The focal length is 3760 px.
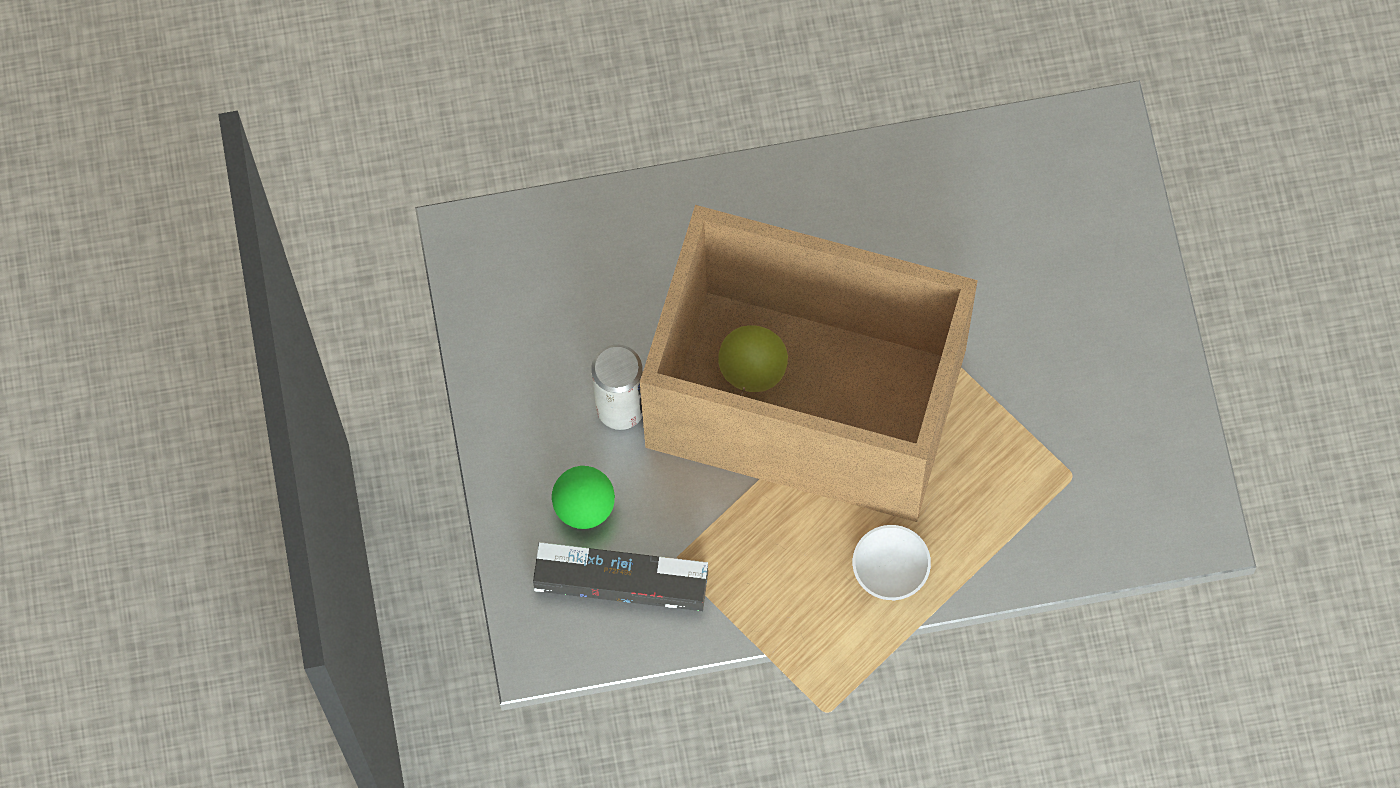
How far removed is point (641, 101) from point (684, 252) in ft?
3.90

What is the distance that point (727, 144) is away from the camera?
4.99m

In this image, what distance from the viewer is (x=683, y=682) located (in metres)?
4.76

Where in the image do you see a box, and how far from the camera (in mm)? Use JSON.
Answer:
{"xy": [620, 576], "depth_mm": 3930}

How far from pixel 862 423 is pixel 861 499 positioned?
0.10 metres

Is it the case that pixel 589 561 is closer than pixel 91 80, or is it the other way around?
pixel 589 561

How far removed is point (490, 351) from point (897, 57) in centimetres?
116.2

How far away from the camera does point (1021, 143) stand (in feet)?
13.52

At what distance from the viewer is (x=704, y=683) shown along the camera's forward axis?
475.8 cm

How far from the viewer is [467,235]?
409.5cm

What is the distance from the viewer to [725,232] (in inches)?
152.59

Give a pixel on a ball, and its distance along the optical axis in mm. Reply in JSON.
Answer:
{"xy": [583, 497], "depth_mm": 3931}

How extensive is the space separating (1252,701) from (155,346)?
148.6 centimetres

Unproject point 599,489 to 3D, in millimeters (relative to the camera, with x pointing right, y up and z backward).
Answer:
(-105, -100, -3938)

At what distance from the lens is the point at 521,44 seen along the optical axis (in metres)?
5.04

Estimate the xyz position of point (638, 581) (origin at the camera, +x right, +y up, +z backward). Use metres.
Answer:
(-0.064, -0.196, -3.929)

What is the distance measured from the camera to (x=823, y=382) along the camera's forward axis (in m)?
4.03
